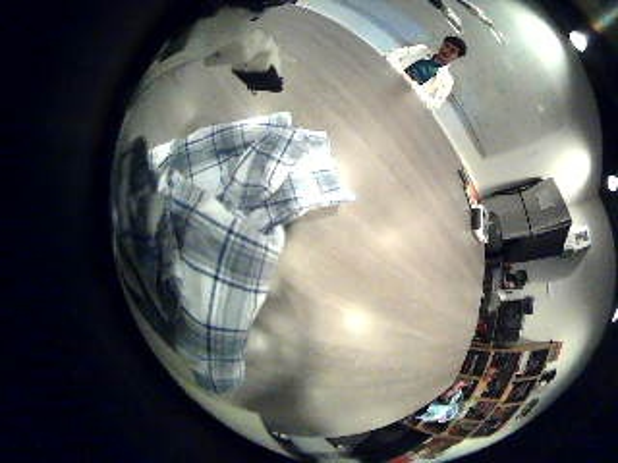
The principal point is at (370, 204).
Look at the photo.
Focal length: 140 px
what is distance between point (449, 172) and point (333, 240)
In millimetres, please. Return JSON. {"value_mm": 510}
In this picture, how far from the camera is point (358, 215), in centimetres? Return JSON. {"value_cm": 20.3}
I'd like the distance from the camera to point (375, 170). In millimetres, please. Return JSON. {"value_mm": 249}
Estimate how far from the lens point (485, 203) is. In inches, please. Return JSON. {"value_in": 69.8}
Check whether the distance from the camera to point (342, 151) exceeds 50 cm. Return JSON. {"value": false}
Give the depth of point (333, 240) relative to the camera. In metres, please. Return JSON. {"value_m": 0.171}
